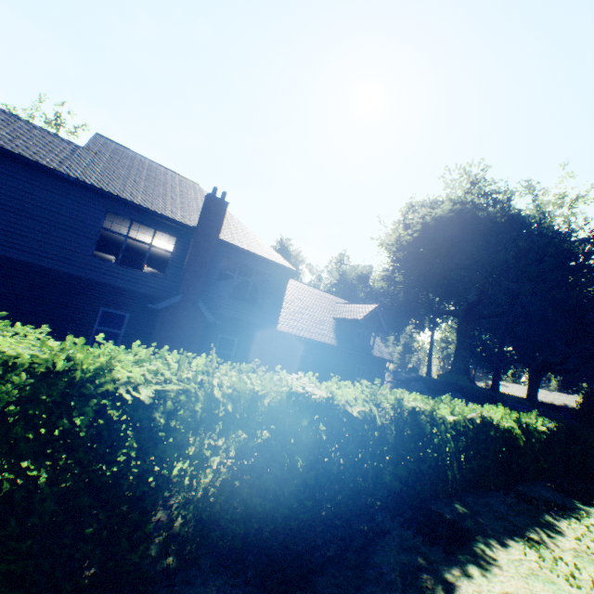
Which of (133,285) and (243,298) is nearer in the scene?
(133,285)

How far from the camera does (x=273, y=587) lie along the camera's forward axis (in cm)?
383

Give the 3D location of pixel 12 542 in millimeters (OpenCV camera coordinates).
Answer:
(-2728, 2354, 2848)

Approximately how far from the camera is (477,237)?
33156 millimetres

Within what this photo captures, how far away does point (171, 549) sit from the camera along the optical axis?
408 centimetres

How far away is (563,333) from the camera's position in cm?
4153

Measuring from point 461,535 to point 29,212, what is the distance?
15.5m

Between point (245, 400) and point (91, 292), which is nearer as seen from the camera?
point (245, 400)

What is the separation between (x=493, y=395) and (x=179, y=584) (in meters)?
32.2

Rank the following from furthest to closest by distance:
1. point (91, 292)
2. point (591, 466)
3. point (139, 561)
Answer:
point (591, 466) > point (91, 292) > point (139, 561)

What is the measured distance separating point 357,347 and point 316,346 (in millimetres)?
3631

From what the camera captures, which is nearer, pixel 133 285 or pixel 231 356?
pixel 133 285

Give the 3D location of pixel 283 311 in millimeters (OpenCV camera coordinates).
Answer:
(-822, 879, 18141)

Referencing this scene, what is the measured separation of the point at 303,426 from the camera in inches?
203

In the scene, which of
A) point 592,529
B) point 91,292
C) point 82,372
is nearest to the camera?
point 82,372

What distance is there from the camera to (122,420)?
11.6 ft

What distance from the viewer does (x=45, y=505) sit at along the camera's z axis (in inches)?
121

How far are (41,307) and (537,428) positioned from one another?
19.4 meters

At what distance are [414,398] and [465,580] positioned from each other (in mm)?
3326

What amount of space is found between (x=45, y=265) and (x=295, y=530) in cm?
1183

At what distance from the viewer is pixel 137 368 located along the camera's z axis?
11.5ft

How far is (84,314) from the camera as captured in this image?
11.4m

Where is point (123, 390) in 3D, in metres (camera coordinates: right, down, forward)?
(-1.89, 1.02, 3.25)
